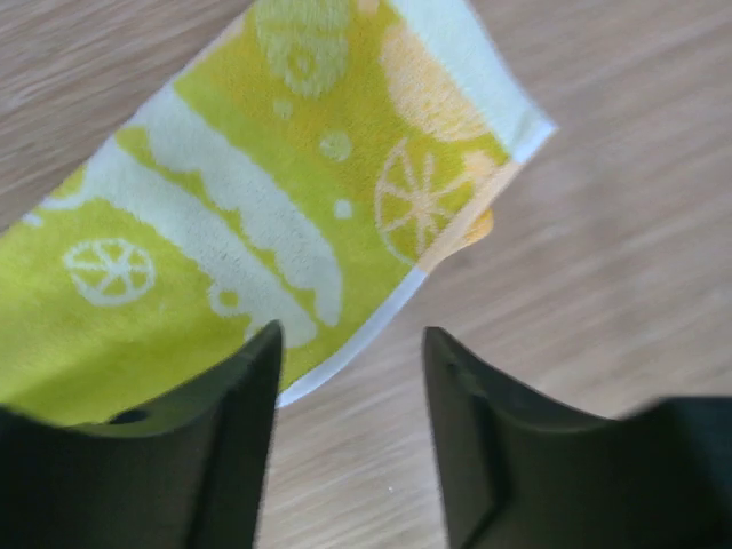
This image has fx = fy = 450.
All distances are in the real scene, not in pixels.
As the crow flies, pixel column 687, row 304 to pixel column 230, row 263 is 22 cm.
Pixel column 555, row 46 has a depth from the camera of 18 cm.
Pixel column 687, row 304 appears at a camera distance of 22 cm.
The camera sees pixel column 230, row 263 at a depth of 18 cm.
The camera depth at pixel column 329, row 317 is 19 cm.
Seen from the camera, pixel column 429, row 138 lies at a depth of 17 cm.
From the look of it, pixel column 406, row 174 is 18 cm from the camera.
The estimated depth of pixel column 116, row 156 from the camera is 17 cm.
